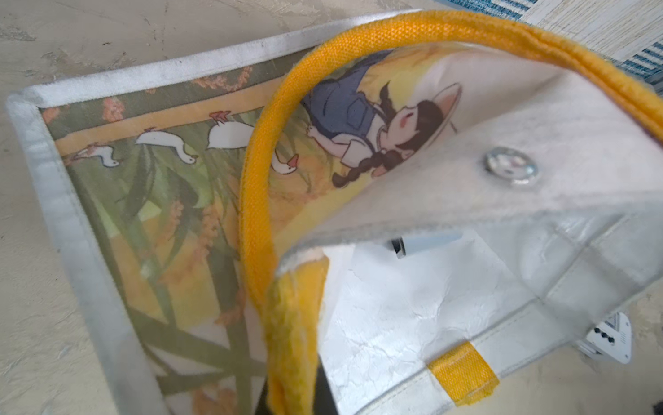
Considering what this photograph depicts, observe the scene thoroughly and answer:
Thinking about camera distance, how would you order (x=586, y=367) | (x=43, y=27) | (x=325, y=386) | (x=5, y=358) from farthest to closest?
1. (x=586, y=367)
2. (x=43, y=27)
3. (x=5, y=358)
4. (x=325, y=386)

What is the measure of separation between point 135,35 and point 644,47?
2.785ft

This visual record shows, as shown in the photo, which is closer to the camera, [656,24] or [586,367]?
[586,367]

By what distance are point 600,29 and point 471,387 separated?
0.638 m

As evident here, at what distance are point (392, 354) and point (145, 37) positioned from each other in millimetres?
373

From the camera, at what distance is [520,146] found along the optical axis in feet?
0.249

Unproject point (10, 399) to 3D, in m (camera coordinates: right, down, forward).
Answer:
(-0.217, 0.122, 0.186)

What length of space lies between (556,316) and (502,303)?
0.124 ft

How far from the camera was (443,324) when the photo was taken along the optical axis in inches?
11.17

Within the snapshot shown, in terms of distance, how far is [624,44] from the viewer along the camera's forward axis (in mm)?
605

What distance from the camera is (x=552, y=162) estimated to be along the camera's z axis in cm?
7.2

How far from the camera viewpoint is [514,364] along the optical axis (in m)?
0.270

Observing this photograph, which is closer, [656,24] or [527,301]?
[527,301]

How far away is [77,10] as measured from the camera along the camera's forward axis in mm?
268

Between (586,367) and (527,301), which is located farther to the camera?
(586,367)

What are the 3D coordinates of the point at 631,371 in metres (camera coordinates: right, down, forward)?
(0.355, 0.182, 0.405)

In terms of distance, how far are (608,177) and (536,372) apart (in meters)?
0.364

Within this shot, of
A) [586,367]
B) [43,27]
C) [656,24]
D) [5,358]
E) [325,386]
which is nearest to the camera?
[325,386]

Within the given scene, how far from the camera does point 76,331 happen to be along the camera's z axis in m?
0.208

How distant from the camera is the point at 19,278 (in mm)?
201

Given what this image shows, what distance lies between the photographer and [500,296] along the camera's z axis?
27.5 centimetres

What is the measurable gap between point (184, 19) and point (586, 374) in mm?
583

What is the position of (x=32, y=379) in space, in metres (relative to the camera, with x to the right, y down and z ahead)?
(-0.208, 0.112, 0.192)
